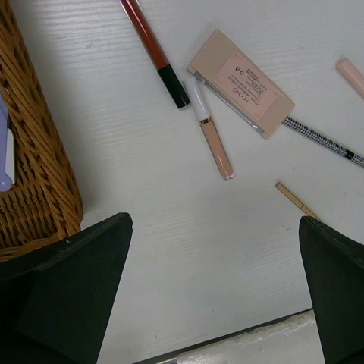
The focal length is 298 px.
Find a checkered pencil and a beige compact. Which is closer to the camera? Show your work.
Checkered pencil: at (326, 142), depth ≈ 31.6 cm
Beige compact: at (241, 92), depth ≈ 27.9 cm
Comparison: 27.9 < 31.6
Closer to the camera: beige compact
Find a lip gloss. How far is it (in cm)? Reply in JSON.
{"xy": [211, 133], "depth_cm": 28.4}
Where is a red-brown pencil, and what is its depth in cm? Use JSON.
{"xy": [153, 49], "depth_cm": 25.3}
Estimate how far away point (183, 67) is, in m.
0.271
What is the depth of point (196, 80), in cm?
26.8
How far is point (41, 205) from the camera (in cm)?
26.7
